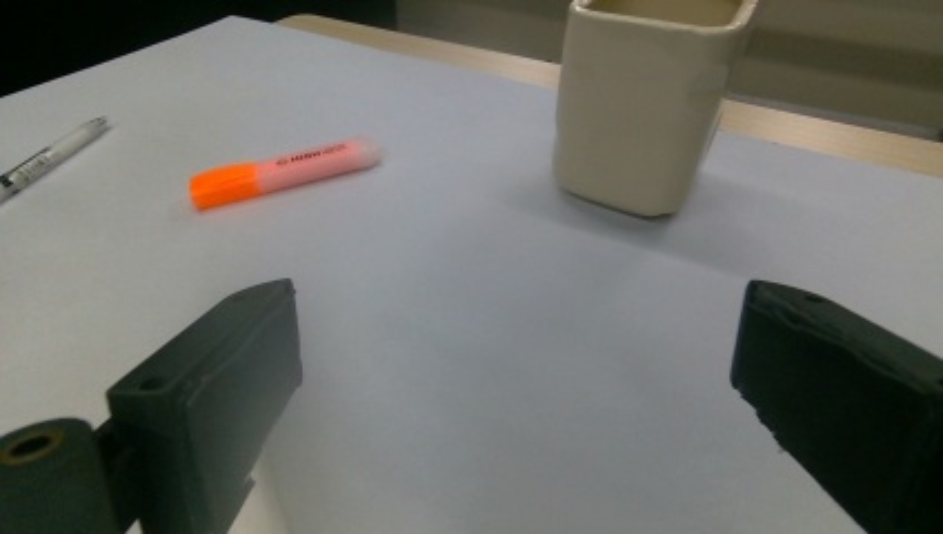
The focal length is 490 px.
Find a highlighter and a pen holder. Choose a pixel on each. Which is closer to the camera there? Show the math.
Highlighter: at (227, 183), depth ≈ 29.8 cm
Pen holder: at (652, 50), depth ≈ 21.8 cm
Compare the depths: 21.8 < 29.8
Closer: pen holder
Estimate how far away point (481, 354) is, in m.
0.217
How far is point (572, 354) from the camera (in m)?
0.215
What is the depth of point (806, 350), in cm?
7.5
